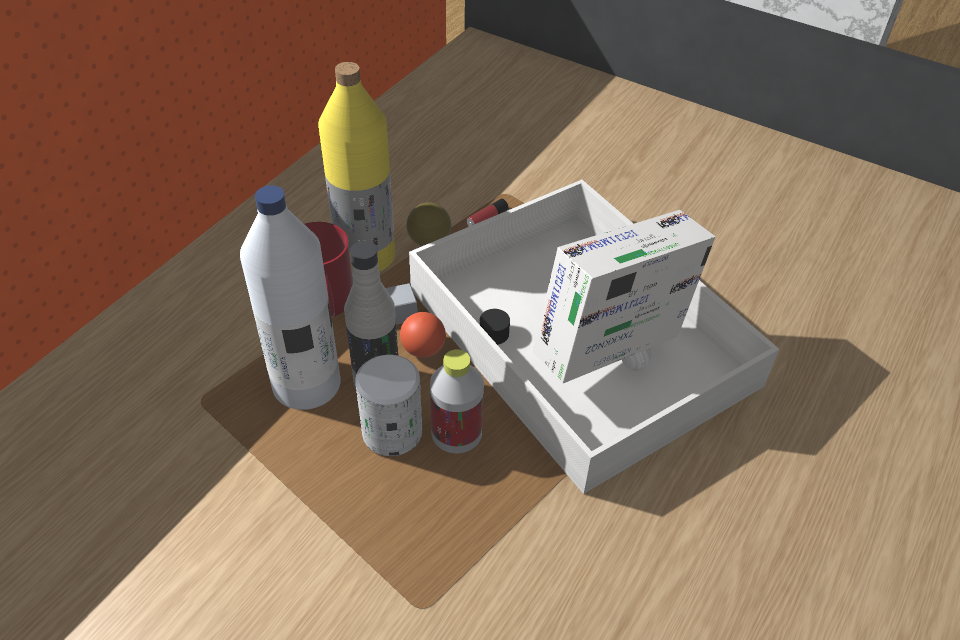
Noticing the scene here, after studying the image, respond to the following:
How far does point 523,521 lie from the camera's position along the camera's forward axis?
3.335 ft

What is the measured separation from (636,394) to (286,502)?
0.46 meters

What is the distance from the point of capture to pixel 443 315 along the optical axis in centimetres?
119.6

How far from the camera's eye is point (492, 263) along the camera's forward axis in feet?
4.28

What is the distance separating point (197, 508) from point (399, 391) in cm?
27.2

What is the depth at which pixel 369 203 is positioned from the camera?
119.5 cm

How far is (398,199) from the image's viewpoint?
1.41 meters

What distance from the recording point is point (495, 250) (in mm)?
1307

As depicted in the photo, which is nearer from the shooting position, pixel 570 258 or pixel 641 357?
pixel 570 258

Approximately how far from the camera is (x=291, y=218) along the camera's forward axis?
3.090 feet

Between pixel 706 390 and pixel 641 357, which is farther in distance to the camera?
pixel 641 357

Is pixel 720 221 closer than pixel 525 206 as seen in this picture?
No

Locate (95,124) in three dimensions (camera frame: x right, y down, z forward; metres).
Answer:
(-0.511, -0.260, 1.174)

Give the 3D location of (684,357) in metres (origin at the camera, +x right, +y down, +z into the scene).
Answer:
(0.274, 0.050, 1.186)

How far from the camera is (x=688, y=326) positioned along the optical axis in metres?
1.23

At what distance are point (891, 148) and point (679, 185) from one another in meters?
0.36

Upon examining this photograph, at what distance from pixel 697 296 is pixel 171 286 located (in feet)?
2.42
